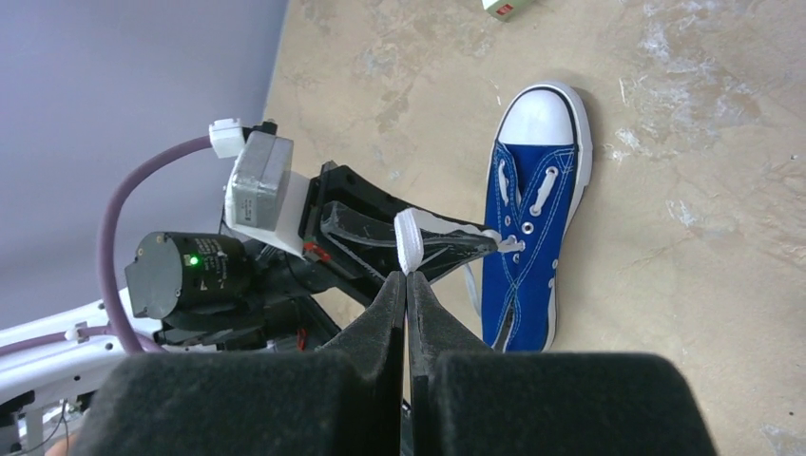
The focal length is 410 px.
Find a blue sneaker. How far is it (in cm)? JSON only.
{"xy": [538, 175], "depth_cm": 33.8}
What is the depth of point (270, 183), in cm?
21.6
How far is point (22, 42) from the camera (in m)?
0.51
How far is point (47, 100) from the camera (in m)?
0.55
